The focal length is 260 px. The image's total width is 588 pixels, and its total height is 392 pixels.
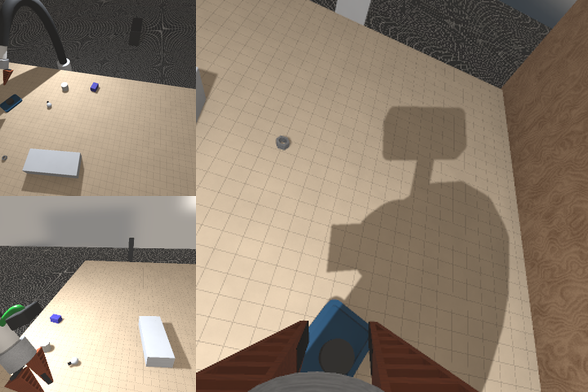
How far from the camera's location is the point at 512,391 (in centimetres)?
35.7

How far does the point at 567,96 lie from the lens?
588 millimetres

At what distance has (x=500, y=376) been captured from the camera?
0.361 meters

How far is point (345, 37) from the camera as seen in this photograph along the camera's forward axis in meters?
0.658

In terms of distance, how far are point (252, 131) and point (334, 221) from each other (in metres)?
0.199

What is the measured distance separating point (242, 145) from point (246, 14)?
13.36 inches

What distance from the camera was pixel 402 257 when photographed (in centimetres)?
40.1

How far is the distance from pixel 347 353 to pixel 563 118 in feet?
1.865

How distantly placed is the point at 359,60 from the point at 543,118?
40.7 centimetres

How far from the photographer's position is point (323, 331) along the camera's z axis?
0.953 feet

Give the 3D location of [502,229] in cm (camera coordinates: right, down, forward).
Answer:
(20.3, 6.9, 52.8)

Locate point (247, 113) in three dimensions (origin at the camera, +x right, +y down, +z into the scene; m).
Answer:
(-0.243, -0.135, 0.427)

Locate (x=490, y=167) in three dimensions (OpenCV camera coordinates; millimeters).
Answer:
(201, -54, 615)

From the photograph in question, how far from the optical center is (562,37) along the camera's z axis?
0.679 metres

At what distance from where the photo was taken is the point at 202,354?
0.228 meters

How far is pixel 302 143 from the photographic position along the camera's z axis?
1.447 feet
